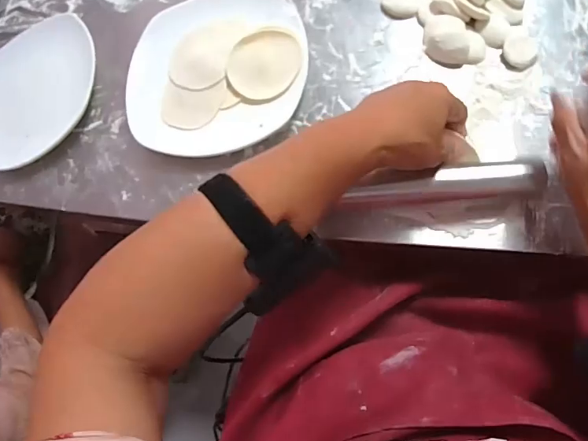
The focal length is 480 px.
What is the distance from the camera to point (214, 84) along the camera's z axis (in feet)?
1.45

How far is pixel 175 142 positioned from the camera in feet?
1.42

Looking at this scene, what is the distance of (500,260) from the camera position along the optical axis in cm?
43.2

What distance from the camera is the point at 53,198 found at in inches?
17.88

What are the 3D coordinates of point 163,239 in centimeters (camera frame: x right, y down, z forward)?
(-7.3, 1.1, 26.1)

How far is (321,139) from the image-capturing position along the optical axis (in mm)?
283

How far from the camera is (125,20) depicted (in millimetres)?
492

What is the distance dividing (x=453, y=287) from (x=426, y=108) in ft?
0.64

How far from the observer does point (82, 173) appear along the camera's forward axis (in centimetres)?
45.5

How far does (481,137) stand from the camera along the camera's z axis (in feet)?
1.32

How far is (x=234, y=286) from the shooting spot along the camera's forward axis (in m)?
0.28

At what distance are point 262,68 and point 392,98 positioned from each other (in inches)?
6.58

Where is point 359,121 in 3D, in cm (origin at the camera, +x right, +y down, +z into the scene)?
(4.0, -6.0, 28.8)

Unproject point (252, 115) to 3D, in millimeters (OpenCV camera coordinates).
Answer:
(-38, -94, 428)

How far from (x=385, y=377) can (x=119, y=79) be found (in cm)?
38.7
